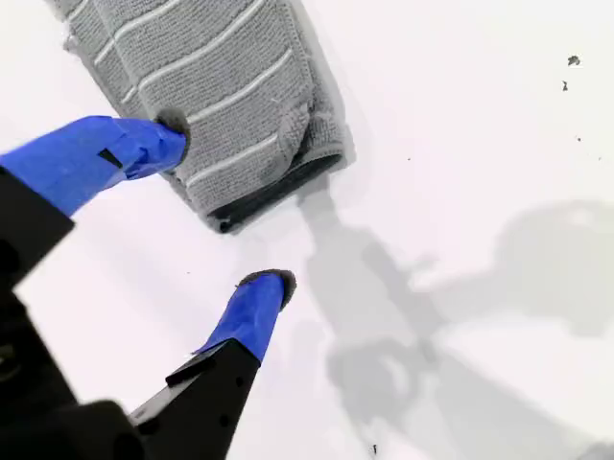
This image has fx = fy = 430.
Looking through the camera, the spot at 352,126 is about 20 centimeters away.
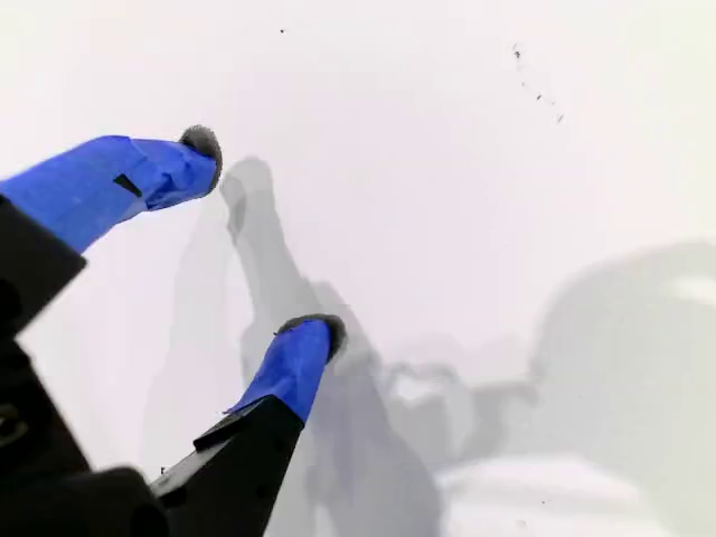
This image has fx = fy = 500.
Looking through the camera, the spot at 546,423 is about 12 centimeters away.
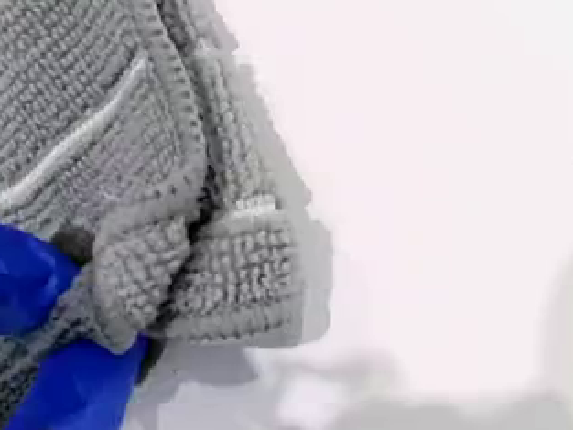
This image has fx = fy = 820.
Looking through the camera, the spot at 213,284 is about 13 centimeters away.
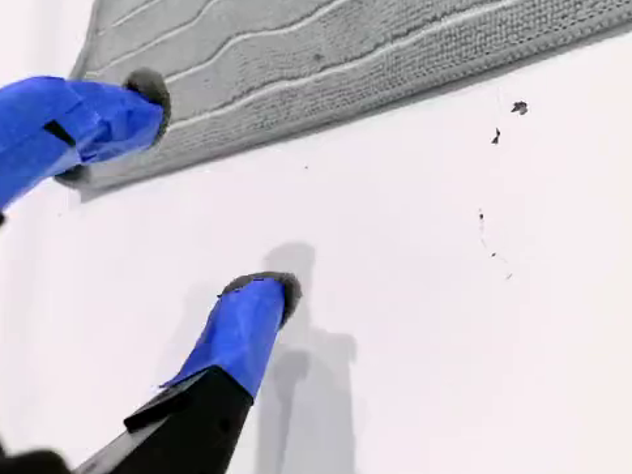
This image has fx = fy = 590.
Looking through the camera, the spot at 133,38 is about 26 centimeters away.
